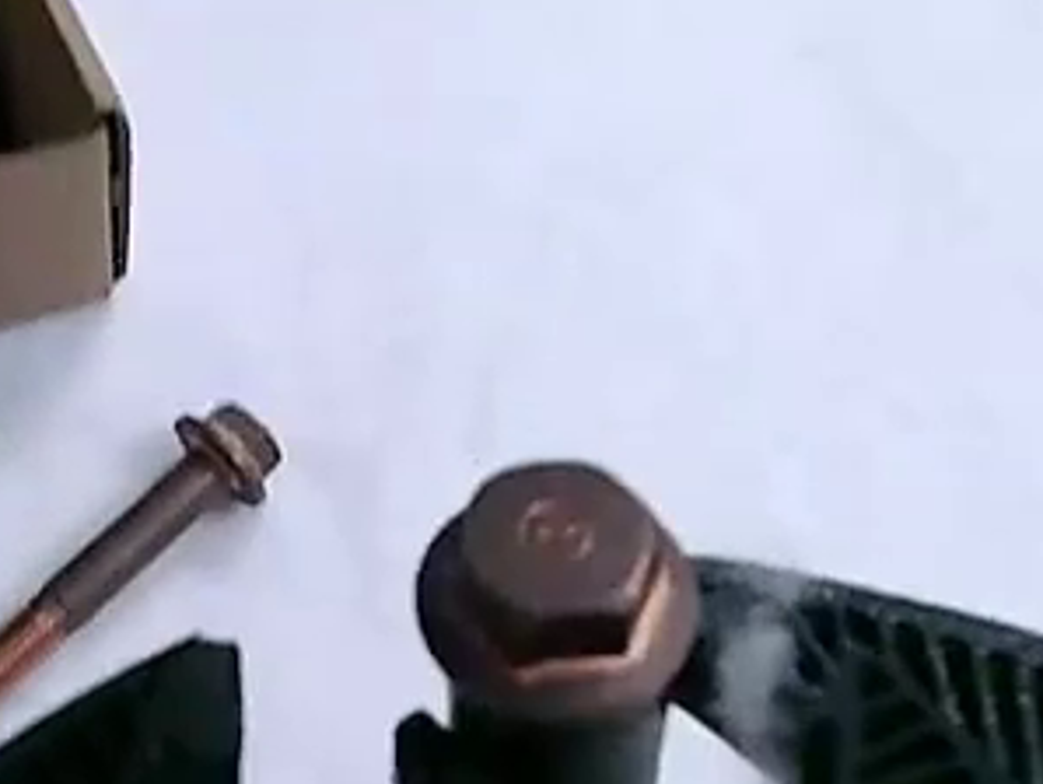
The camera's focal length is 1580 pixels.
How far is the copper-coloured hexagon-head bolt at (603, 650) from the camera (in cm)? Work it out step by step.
Actual span ≈ 2.1 cm
Endpoints: (459, 734), (695, 597)
Span in the image = √((695 - 459)² + (734 - 597)²) = 273 px
Distance from the camera = focal length × actual span / span in the image = 1580 × 2.1 / 273 = 12.2 cm
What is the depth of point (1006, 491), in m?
0.291
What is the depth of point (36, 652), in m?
0.250
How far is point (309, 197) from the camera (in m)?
0.302
